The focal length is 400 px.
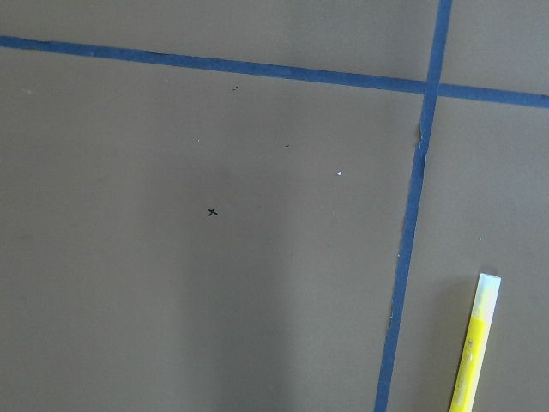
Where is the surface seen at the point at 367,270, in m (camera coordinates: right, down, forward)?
(0.077, 0.056, 0.334)

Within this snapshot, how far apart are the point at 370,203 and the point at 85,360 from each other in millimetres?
291

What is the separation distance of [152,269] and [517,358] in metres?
0.32

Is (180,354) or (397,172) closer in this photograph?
(397,172)

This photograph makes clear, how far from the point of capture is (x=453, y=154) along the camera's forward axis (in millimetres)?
322

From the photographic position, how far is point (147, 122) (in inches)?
13.49

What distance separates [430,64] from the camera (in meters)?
0.32

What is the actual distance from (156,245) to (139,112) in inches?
4.58

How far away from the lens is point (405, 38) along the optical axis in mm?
320

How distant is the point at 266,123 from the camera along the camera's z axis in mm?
334

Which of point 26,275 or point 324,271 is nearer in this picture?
point 324,271

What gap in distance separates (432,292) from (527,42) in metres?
0.21

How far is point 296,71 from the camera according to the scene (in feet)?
1.08

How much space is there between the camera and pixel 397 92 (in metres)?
0.32

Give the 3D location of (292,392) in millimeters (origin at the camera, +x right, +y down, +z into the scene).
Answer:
(14, 164, 346)

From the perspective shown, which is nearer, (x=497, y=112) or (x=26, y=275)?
(x=497, y=112)

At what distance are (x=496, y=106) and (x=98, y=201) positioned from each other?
343mm

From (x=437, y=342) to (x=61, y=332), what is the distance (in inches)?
13.09

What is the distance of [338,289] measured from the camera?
337 millimetres

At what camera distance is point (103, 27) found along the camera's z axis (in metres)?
0.34

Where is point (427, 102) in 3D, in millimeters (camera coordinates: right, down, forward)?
(123, -83, 321)
